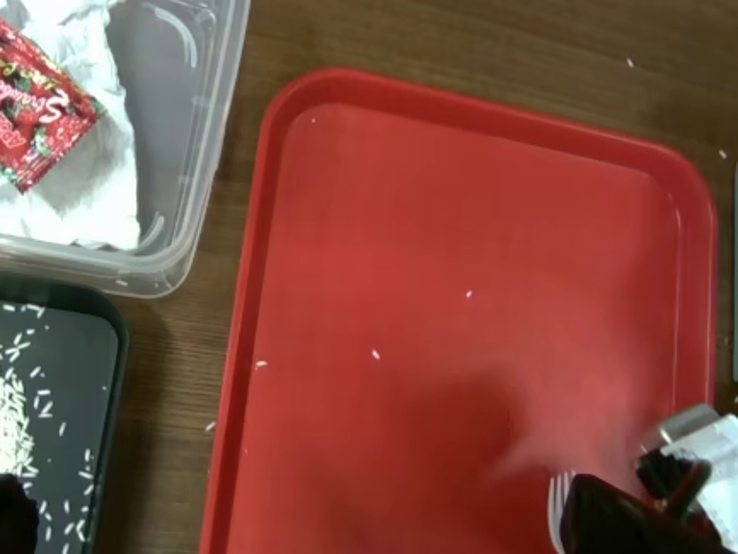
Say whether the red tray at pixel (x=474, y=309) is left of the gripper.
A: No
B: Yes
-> A
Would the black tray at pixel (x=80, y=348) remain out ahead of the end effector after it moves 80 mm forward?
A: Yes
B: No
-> A
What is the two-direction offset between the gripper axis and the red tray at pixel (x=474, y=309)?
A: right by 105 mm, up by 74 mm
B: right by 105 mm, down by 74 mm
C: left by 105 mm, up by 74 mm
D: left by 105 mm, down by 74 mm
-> B
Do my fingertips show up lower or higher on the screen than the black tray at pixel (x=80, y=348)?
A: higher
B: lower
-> B
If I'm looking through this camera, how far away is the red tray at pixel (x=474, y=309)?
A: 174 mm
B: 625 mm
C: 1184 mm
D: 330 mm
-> D
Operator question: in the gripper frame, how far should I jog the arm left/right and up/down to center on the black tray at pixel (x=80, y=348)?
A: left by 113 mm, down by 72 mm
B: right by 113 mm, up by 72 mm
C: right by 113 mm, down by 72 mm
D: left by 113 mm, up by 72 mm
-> A
